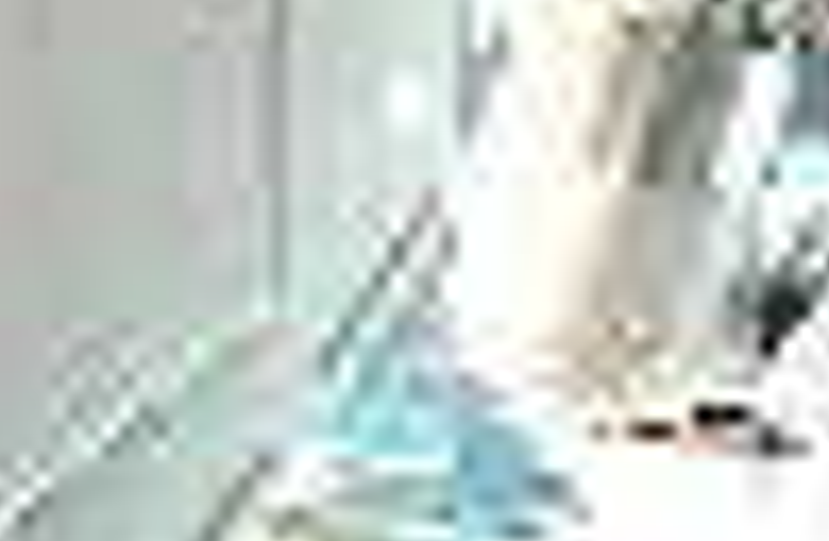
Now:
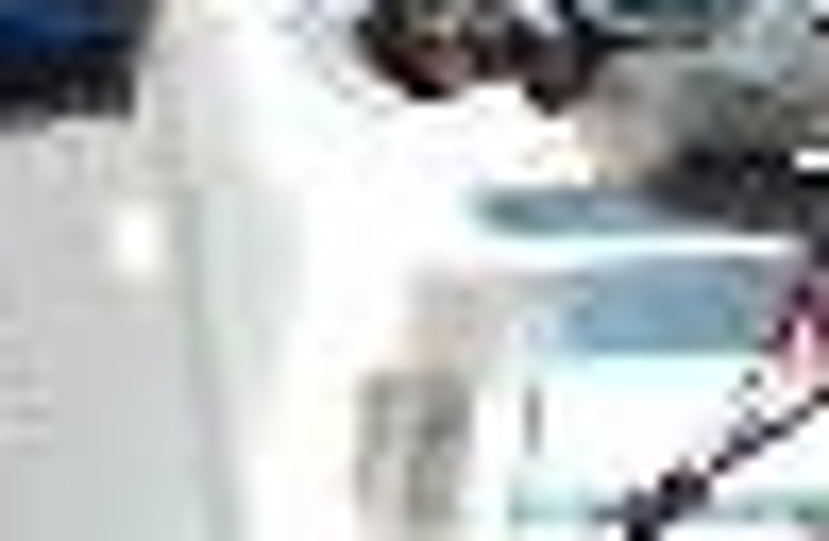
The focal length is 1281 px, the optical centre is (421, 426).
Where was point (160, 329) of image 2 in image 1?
[233, 51]
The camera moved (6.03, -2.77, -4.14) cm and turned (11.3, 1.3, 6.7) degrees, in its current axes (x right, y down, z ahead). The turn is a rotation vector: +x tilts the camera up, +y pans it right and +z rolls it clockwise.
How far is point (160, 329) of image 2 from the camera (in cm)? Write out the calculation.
In image 1: (233, 51)
Lens distortion: too large to triangulate
Depth ≈ 358.5 cm
